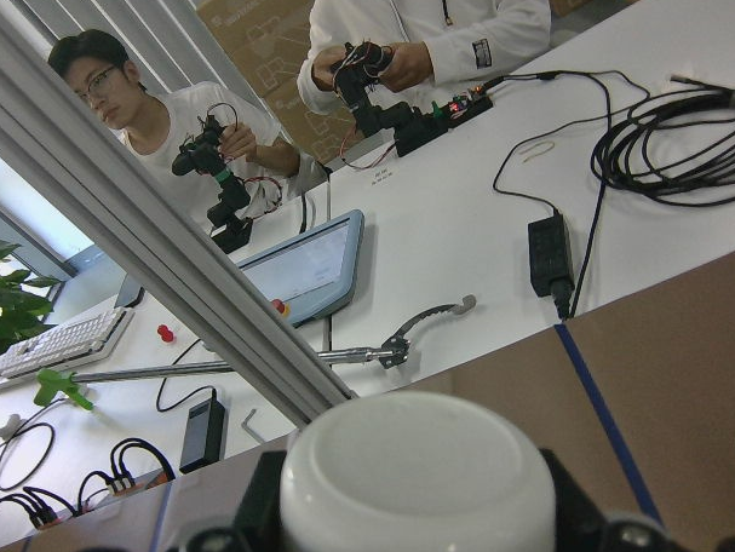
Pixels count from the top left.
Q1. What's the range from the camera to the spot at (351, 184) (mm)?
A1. The camera is 1119 millimetres from the spot at (351, 184).

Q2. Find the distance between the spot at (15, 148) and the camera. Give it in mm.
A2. The depth is 370 millimetres.

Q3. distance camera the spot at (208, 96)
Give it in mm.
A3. Somewhere near 1480 millimetres.

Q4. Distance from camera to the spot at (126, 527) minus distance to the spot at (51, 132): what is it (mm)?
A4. Roughly 292 millimetres farther from the camera.

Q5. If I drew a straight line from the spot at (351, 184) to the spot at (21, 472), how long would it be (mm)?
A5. My estimate is 805 millimetres.

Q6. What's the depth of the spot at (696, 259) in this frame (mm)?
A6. That's 604 millimetres.

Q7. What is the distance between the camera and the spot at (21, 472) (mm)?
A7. The spot at (21, 472) sits about 1001 millimetres away.

